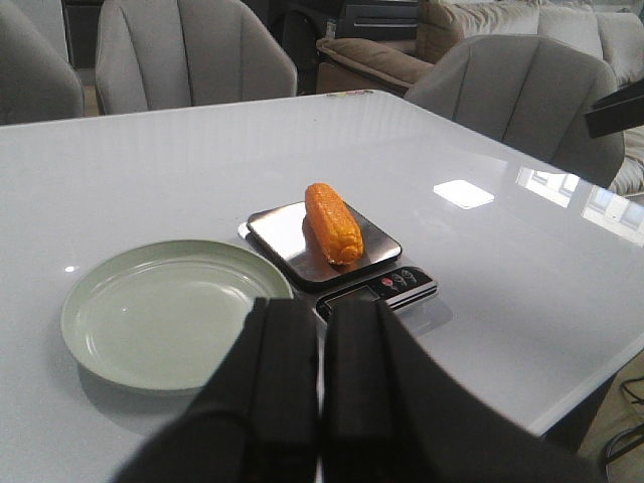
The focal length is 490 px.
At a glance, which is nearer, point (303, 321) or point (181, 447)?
point (181, 447)

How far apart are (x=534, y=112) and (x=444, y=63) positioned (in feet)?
0.779

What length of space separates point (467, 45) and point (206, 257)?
898 millimetres

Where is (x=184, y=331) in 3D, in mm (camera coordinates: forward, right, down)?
(443, -123, 100)

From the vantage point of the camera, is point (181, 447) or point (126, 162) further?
point (126, 162)

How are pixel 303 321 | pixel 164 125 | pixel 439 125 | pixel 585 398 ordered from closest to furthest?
pixel 303 321 → pixel 585 398 → pixel 164 125 → pixel 439 125

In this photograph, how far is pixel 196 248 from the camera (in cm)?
52.6

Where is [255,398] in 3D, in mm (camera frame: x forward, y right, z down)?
(77, -11, 28)

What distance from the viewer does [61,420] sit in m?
0.363

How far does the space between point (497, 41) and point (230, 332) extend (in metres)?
0.994

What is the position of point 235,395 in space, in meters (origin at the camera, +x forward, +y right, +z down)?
(0.078, -0.014, 0.028)

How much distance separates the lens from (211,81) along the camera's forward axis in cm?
124.6

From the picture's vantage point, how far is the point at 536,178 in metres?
0.856

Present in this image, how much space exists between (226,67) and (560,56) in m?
0.772

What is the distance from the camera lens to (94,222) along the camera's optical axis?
23.00 inches

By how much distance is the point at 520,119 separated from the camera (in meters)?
1.134

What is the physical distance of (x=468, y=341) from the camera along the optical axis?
0.489 metres

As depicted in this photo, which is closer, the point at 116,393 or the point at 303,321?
the point at 303,321

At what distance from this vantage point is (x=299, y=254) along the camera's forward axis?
513 mm

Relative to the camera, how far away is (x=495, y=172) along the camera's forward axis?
85.6cm

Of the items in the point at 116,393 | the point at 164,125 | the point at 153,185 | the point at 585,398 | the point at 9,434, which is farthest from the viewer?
the point at 164,125

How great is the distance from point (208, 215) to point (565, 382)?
433 millimetres

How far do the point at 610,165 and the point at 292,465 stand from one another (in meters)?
1.118
